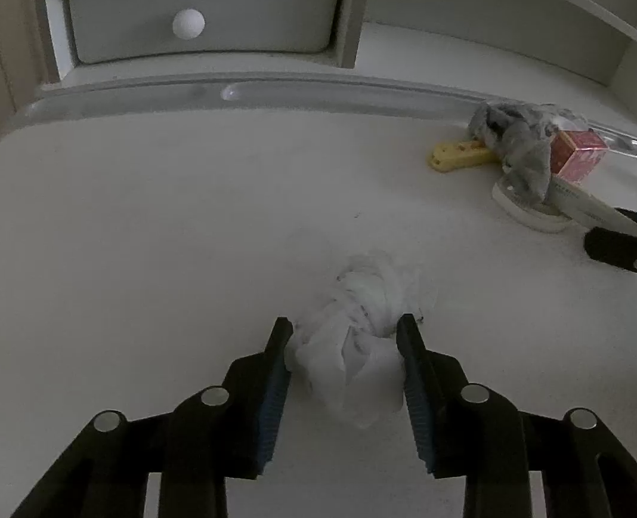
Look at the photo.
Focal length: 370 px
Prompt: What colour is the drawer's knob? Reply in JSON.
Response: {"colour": "white"}

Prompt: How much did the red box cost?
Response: I can't tell its price from the photo.

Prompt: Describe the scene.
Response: Two black gripper fingers hold a crumpled white wad above or on a pale surface. At the upper right is a small cluster of items, including a red box, something yellow and some crumpled greyish plastic. A grey panel with a round knob is at the top left.

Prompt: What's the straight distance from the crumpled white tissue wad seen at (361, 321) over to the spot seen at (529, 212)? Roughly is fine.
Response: 5 inches

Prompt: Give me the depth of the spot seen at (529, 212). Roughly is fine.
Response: 7 inches

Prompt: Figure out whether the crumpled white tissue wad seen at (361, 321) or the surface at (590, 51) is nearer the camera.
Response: The crumpled white tissue wad seen at (361, 321)

